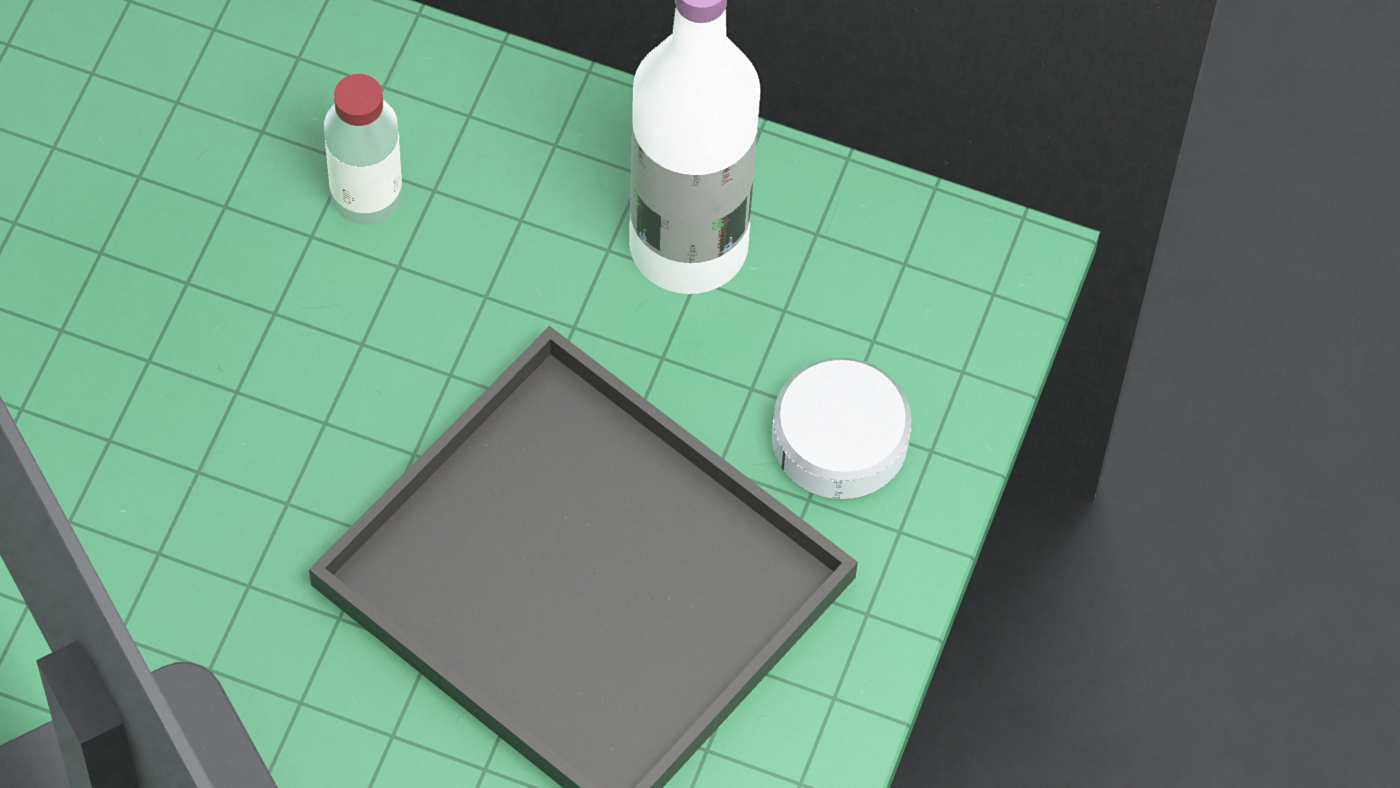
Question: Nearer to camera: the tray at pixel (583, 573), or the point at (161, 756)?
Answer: The point at (161, 756)

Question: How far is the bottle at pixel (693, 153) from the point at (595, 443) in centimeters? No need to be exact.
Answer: 21 cm

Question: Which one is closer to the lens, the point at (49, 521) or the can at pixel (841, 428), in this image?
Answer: The point at (49, 521)

